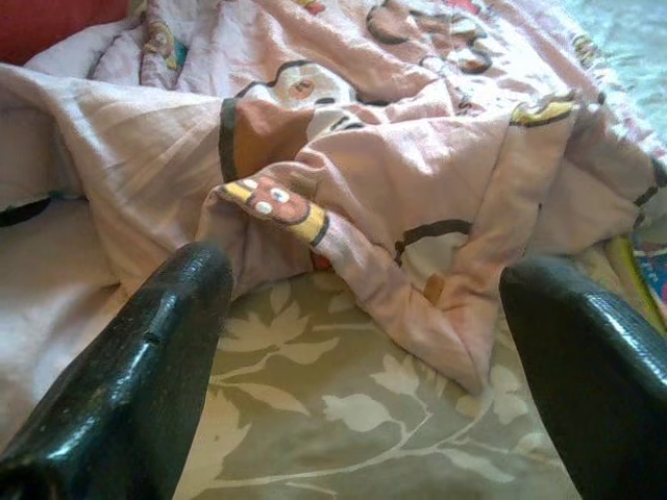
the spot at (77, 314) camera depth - 9.7 in
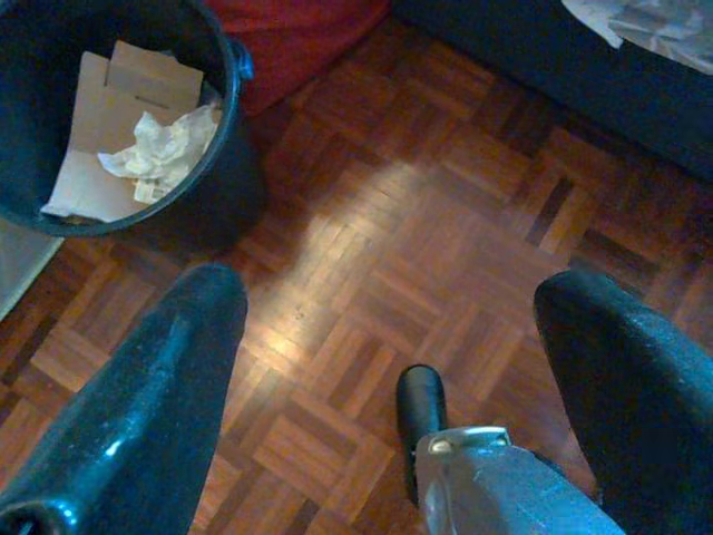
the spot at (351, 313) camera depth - 26.4 in
